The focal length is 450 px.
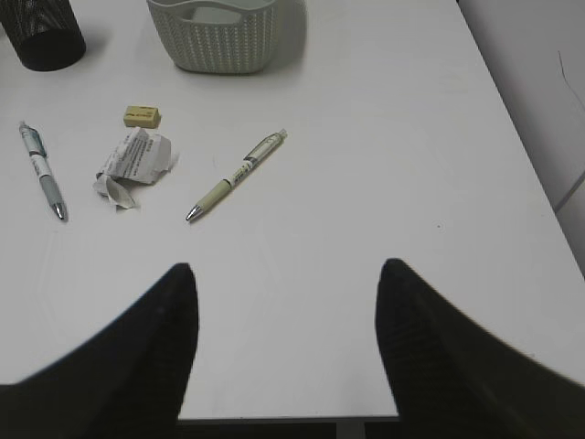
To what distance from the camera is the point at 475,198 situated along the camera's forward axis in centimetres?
43.0

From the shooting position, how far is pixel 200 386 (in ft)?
1.047

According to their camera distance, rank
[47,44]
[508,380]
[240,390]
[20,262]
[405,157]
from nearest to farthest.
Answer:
[508,380]
[240,390]
[20,262]
[405,157]
[47,44]

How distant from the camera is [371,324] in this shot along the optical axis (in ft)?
1.148

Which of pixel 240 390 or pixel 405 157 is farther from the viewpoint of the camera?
pixel 405 157

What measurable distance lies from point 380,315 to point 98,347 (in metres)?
0.069

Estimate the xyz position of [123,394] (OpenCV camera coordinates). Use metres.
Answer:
(-0.026, 0.030, 0.070)

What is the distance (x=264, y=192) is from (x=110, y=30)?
0.339 metres

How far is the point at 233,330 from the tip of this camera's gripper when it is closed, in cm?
23.8

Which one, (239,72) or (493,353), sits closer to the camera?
(493,353)

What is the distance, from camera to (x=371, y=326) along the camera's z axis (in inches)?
13.71

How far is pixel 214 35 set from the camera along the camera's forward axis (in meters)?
0.482

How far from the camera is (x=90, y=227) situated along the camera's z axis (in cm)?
39.9

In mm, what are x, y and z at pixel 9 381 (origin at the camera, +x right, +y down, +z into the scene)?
(-201, 126, 318)

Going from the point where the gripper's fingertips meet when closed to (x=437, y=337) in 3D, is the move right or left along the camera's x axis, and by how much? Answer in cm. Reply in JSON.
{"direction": "right", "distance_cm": 2.7}

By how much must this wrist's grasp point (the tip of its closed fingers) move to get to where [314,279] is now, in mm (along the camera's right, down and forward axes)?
(18, 38, 251)

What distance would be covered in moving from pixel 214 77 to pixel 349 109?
0.165 meters

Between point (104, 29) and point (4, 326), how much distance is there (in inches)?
15.87

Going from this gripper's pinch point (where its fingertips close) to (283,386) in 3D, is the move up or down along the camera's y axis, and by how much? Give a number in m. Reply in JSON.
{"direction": "down", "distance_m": 0.105}

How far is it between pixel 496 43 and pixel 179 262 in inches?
18.64

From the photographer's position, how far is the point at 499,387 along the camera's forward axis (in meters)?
0.067

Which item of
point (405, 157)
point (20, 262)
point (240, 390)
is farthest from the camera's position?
point (405, 157)

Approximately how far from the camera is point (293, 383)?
1.055 ft

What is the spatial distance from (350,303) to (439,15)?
1.508 feet

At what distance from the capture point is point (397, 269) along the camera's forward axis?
4.42 inches

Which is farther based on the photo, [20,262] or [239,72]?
[239,72]

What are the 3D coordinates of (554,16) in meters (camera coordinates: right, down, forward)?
(0.270, -0.195, 0.470)
